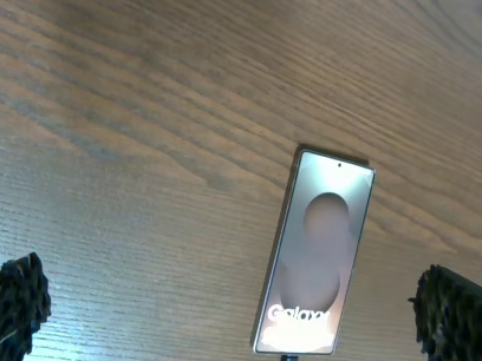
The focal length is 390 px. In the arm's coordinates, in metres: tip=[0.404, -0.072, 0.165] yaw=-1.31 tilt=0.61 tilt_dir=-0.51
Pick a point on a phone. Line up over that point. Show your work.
Phone: at (331, 181)
Going straight down, the gripper lands at: (116, 195)
Offset right in the picture ≈ 0.166 m
Offset up in the picture ≈ 0.004 m
Picture right, in the arm's axes = (cos(yaw), sin(yaw)) = (cos(-1.31), sin(-1.31)) = (0.258, -0.966)
Picture up, in the arm's axes = (-sin(yaw), cos(yaw)) = (0.966, 0.258)
Move = offset right · picture right + offset up · picture up = 0.166 · (0.258, -0.966) + 0.004 · (0.966, 0.258) = (0.047, -0.159) m
Target = tip + move = (0.404, -0.072) + (0.047, -0.159) = (0.451, -0.231) m
Distance to move = √(0.047² + (-0.159)²) = 0.166 m
Lined up to begin with (within 0.02 m)? 0.166 ≥ 0.02, so no
